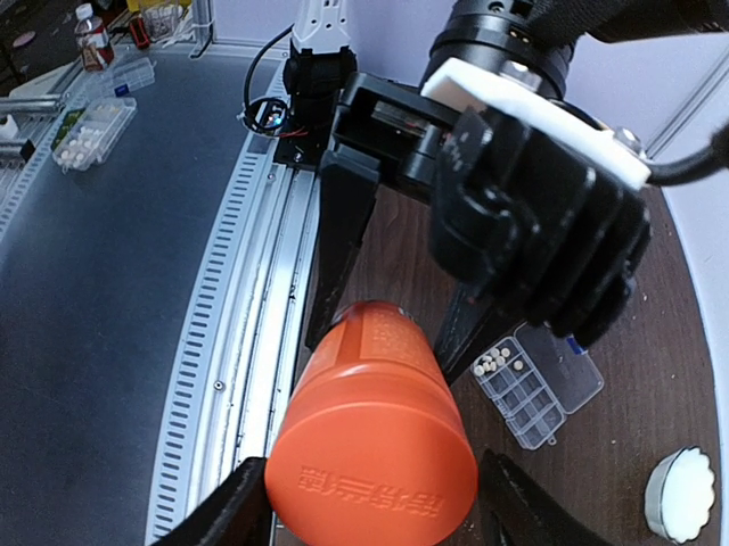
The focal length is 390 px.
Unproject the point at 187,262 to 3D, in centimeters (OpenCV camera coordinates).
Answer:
(-21.4, -0.9, 41.8)

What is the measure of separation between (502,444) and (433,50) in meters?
0.397

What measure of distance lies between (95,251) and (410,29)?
0.619m

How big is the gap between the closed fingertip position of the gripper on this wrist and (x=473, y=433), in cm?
34.1

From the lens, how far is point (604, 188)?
0.042 metres

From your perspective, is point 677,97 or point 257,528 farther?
point 677,97

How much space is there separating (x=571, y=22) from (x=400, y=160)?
0.084 metres

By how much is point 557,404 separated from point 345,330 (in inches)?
15.44

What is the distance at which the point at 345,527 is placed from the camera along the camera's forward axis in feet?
0.261

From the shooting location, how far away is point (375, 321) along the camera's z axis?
13.6 centimetres

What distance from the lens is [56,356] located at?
1.095ft

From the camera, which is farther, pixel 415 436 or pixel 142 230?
pixel 142 230

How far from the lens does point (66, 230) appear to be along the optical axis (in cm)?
40.3

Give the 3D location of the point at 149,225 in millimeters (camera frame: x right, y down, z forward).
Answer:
(-276, -55, 429)

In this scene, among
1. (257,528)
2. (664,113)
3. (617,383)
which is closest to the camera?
(257,528)

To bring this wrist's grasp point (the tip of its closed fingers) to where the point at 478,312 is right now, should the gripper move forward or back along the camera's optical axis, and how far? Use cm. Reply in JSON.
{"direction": "forward", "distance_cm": 5.1}

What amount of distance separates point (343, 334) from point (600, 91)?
0.810 meters

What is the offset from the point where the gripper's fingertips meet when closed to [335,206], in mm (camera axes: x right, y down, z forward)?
(-13, -75, 32)

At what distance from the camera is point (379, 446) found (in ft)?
0.255

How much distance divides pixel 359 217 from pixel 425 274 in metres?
0.352

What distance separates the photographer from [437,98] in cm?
11.4

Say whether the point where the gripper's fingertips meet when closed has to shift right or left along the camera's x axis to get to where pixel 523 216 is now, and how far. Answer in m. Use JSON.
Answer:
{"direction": "right", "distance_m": 0.018}

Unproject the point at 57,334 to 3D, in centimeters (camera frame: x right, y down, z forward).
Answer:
(-36.6, 7.6, 34.5)

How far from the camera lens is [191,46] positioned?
0.606 m

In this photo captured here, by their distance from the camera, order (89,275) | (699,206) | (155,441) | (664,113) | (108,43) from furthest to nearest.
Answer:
(664,113) → (699,206) → (108,43) → (89,275) → (155,441)

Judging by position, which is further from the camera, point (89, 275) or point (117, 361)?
point (89, 275)

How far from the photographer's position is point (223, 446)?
33.8 cm
